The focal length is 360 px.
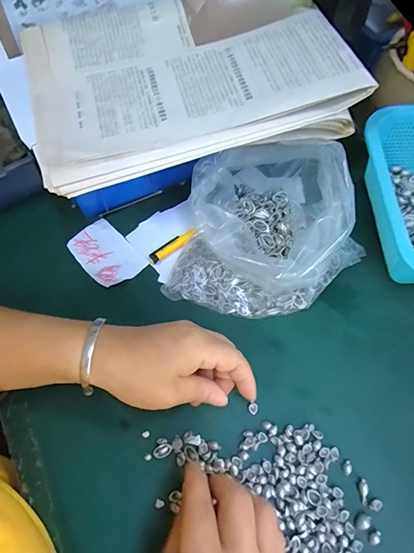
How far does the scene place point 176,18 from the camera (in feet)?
1.175

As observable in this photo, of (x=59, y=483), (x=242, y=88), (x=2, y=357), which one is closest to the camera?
(x=2, y=357)

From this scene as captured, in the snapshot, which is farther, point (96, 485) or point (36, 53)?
point (36, 53)

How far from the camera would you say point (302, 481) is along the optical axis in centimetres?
29.6

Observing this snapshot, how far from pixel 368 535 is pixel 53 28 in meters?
0.528

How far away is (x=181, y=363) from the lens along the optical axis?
0.248 metres

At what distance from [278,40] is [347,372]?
0.309 m

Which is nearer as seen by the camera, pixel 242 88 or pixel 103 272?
pixel 242 88

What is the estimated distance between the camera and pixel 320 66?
1.033 ft

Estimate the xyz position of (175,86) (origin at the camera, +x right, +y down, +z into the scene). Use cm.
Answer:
(-2.9, -17.0, 32.8)

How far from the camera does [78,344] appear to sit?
0.243m

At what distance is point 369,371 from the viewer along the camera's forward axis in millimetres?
341

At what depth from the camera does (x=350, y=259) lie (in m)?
0.380

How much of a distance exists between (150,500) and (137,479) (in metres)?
0.019

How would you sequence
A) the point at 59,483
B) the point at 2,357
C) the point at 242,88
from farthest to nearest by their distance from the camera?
the point at 242,88, the point at 59,483, the point at 2,357

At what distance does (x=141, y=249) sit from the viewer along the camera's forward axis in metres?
0.376

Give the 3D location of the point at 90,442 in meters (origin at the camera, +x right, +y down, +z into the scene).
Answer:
(-0.100, 0.142, 0.302)

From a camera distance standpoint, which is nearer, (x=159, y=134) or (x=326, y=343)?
(x=159, y=134)

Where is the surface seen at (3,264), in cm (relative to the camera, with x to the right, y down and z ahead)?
(-22.9, -1.4, 39.9)

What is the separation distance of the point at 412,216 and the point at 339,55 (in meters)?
0.181

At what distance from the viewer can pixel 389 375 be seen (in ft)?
1.114

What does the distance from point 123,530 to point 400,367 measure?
0.278 m

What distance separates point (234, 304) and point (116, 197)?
0.170m
